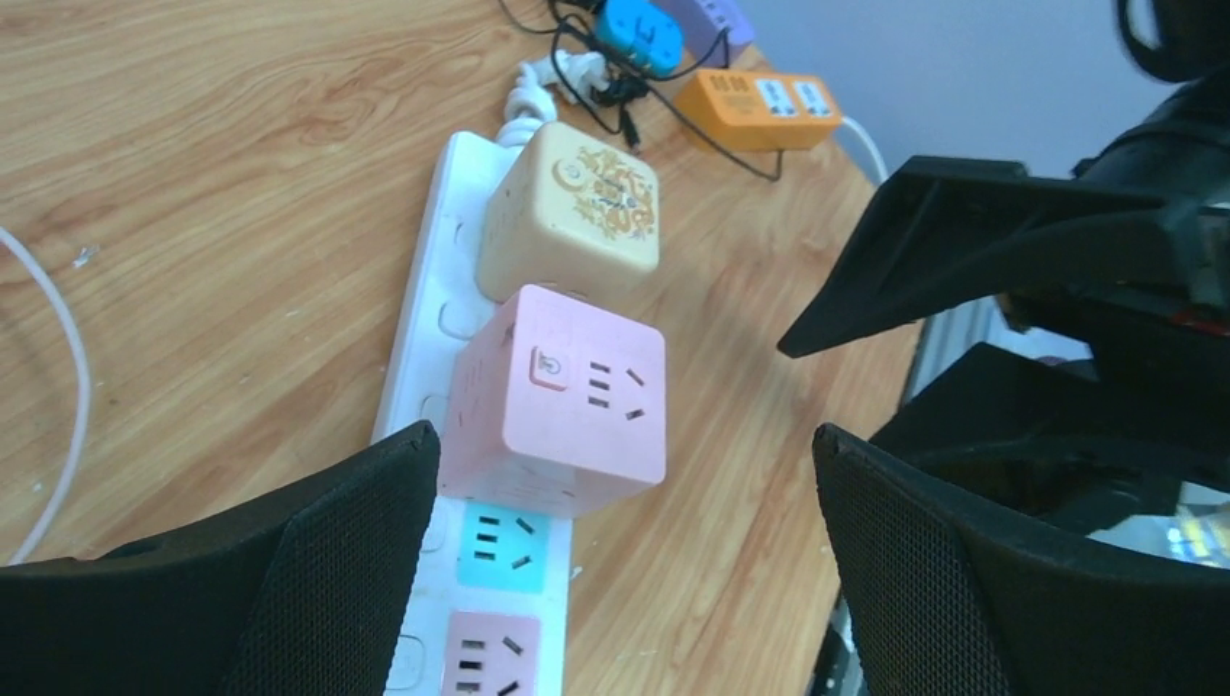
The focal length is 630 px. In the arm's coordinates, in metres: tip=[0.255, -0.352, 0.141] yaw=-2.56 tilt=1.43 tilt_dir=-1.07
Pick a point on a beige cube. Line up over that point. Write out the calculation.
Beige cube: pixel (570, 228)
Where the gripper would land: (477, 527)
Offset right in the picture ≈ 0.000 m
Offset up in the picture ≈ 0.095 m
Picture right, in the arm's axes = (cos(yaw), sin(yaw)) = (cos(-2.56), sin(-2.56)) = (-0.836, -0.549)
Picture up, in the arm's axes = (-sin(yaw), cos(yaw)) = (0.549, -0.836)
Move = offset right × picture right + offset up × picture up = 0.000 × (-0.836, -0.549) + 0.095 × (0.549, -0.836) = (0.052, -0.079) m
Target = tip + move = (0.255, -0.352) + (0.052, -0.079) = (0.307, -0.431) m
Length of the move = √(0.052² + (-0.079)²) = 0.095 m
Lined up before the move (within 0.02 m)? 0.095 ≥ 0.02, so no
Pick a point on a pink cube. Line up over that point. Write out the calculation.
Pink cube: pixel (553, 441)
Where the gripper would land: (477, 527)
Offset right in the picture ≈ 0.001 m
Offset up in the picture ≈ 0.012 m
Picture right, in the arm's axes = (cos(yaw), sin(yaw)) = (cos(-2.56), sin(-2.56)) = (-0.836, -0.549)
Picture up, in the arm's axes = (-sin(yaw), cos(yaw)) = (0.549, -0.836)
Move = offset right × picture right + offset up × picture up = 0.001 × (-0.836, -0.549) + 0.012 × (0.549, -0.836) = (0.006, -0.011) m
Target = tip + move = (0.255, -0.352) + (0.006, -0.011) = (0.261, -0.363) m
Length of the move = √(0.006² + (-0.011)²) = 0.013 m
Lined up before the move (within 0.02 m)? 0.013 < 0.02, so yes
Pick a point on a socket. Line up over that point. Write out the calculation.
Socket: pixel (493, 638)
Where the gripper would land: (477, 527)
Offset right in the picture ≈ 0.011 m
Offset up in the picture ≈ -0.036 m
Picture right, in the arm's axes = (cos(yaw), sin(yaw)) = (cos(-2.56), sin(-2.56)) = (-0.836, -0.549)
Picture up, in the arm's axes = (-sin(yaw), cos(yaw)) = (0.549, -0.836)
Move = offset right × picture right + offset up × picture up = 0.011 × (-0.836, -0.549) + (-0.036) × (0.549, -0.836) = (-0.029, 0.024) m
Target = tip + move = (0.255, -0.352) + (-0.029, 0.024) = (0.226, -0.328) m
Length of the move = √((-0.029)² + 0.024²) = 0.038 m
Lined up before the move (within 0.02 m)? 0.038 ≥ 0.02, so no
